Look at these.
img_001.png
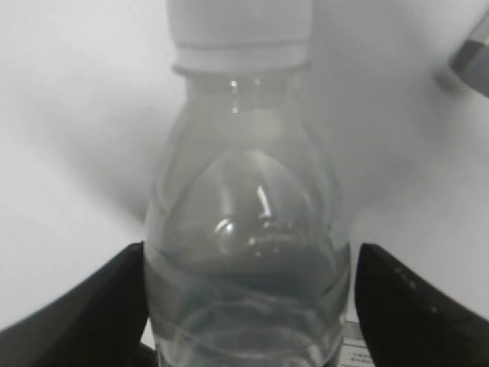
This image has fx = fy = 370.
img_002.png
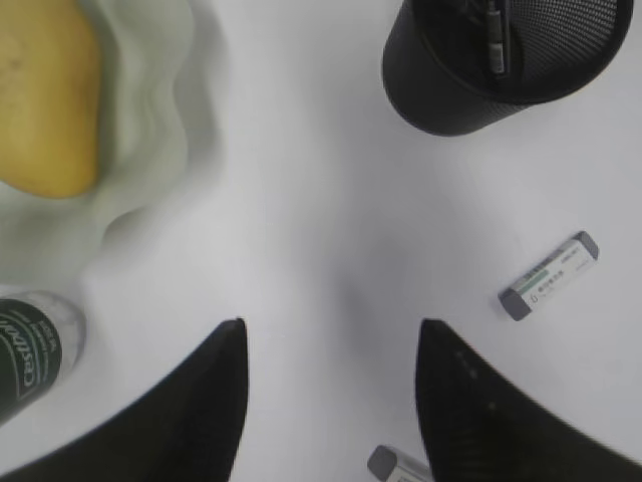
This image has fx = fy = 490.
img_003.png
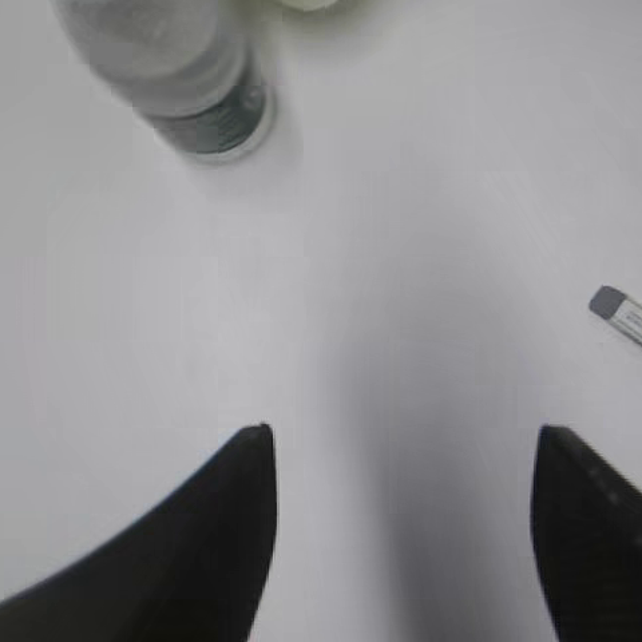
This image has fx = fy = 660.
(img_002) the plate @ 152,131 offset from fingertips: left 9cm; up 3cm; forward 15cm
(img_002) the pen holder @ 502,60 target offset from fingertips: right 9cm; up 6cm; forward 16cm
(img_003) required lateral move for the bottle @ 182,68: left
